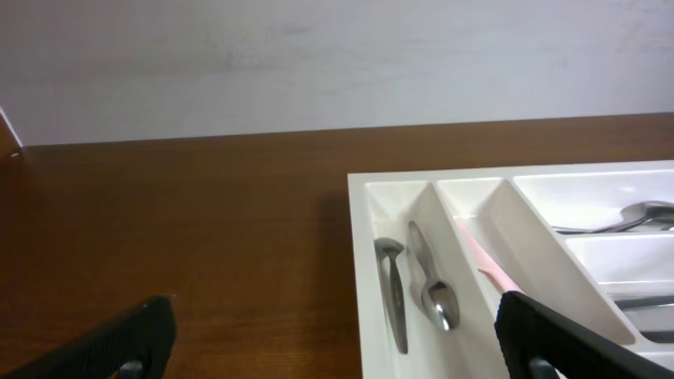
How far in front of the tool tip does the spoon seen at column 438, row 296 sit along the approach axis, ignoring sideways offset?
Answer:
14.7 centimetres
How far is the spoon seen at column 438, row 296 laterally from where the fingertips are?
Answer:
8.5 centimetres right
